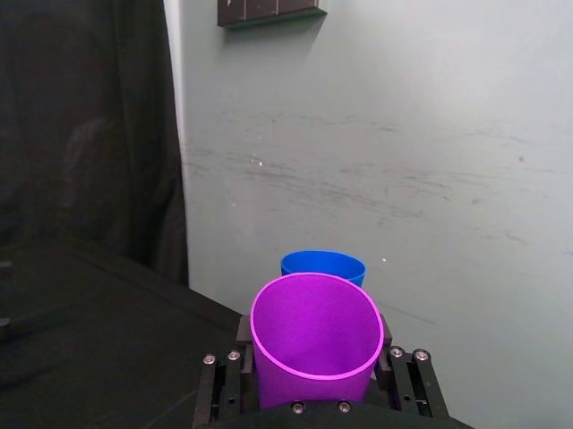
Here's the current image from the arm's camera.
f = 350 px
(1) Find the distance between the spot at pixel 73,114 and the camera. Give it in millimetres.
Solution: 767 mm
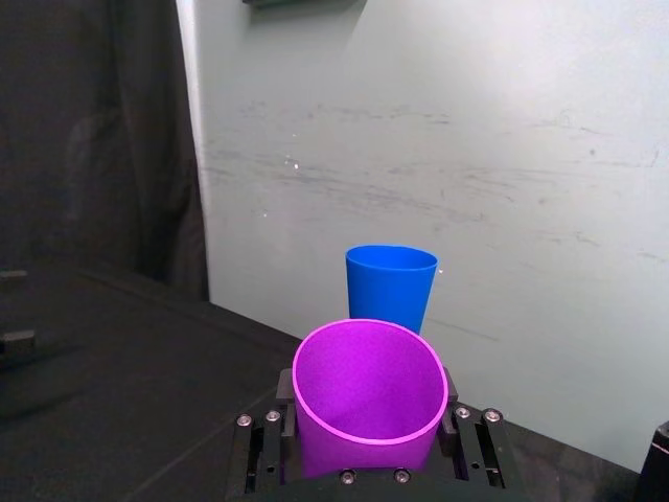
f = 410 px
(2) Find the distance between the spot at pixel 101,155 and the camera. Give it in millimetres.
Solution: 806 mm
